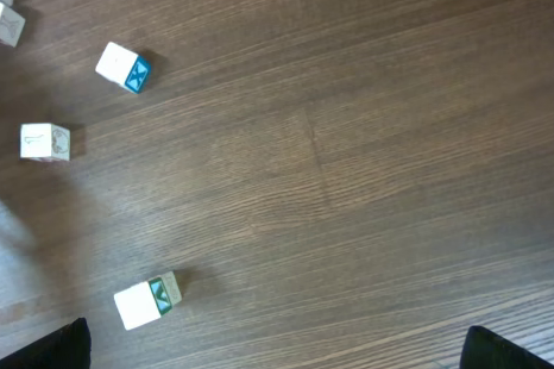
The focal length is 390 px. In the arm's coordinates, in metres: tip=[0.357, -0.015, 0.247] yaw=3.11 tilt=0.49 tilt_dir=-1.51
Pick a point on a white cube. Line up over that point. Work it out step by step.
White cube: pixel (45, 138)
Going straight down, the gripper lands at: (289, 257)
Gap right in the image ≈ -0.220 m
Gap up in the image ≈ 0.104 m
Image right, in the arm's axes = (cos(yaw), sin(yaw)) = (cos(3.11), sin(3.11)) = (-1.000, 0.032)
Image up, in the arm's axes = (-sin(yaw), cos(yaw)) = (-0.032, -1.000)
Move = gap right × image right + gap up × image up = -0.220 × (-1.000, 0.032) + 0.104 × (-0.032, -1.000) = (0.217, -0.111) m
Goal = tip + move = (0.357, -0.015) + (0.217, -0.111) = (0.574, -0.126) m
Length of the move = √(0.217² + (-0.111)²) = 0.244 m
Lined up before the move (within 0.02 m)? 0.244 ≥ 0.02, so no
